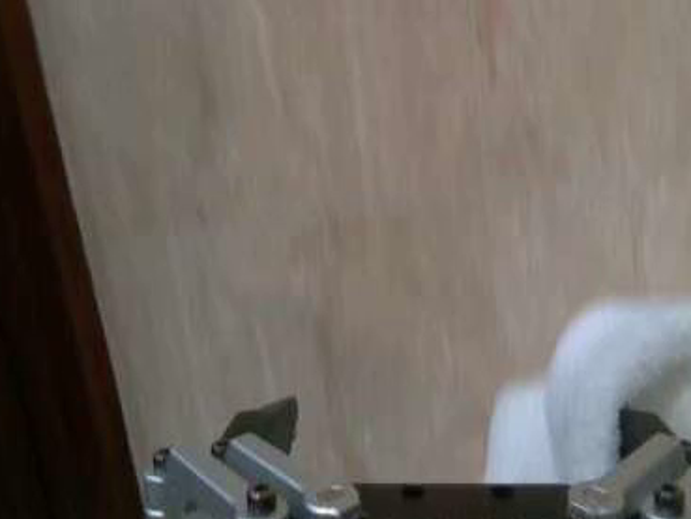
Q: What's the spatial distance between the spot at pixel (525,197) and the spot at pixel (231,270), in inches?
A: around 6.6 in
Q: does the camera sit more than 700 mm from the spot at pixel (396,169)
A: no
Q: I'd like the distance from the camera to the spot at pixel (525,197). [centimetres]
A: around 29.6 cm
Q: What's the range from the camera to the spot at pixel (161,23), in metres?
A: around 0.328 m
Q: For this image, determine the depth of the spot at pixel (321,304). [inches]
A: around 13.5 in
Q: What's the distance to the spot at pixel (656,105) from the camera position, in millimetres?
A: around 268 mm
